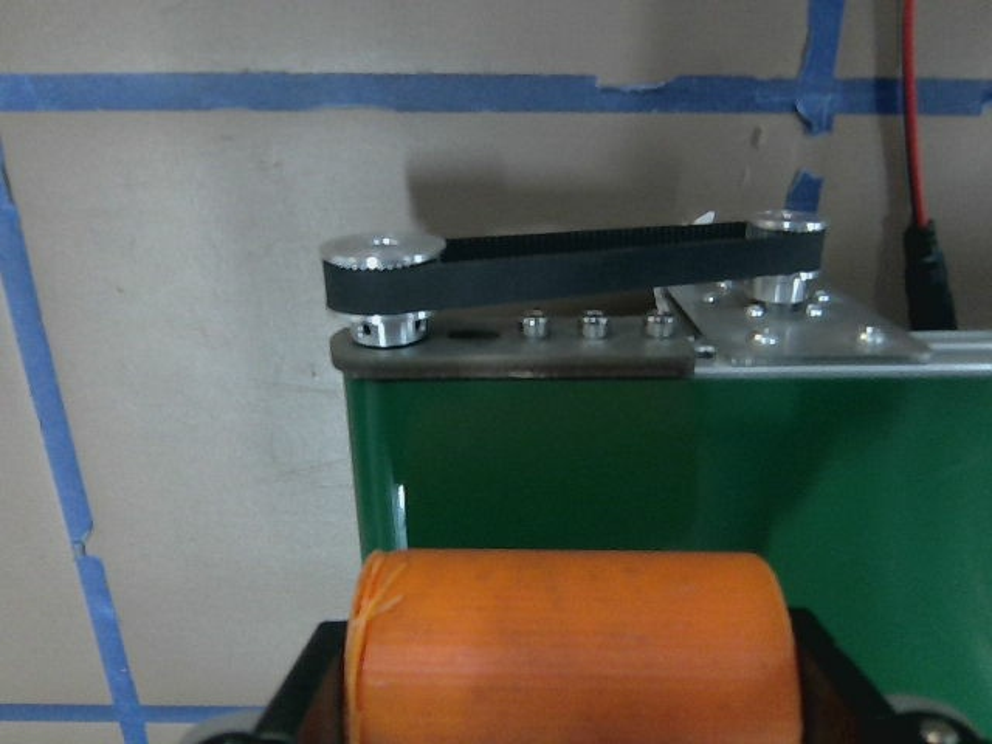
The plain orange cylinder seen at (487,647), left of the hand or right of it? left
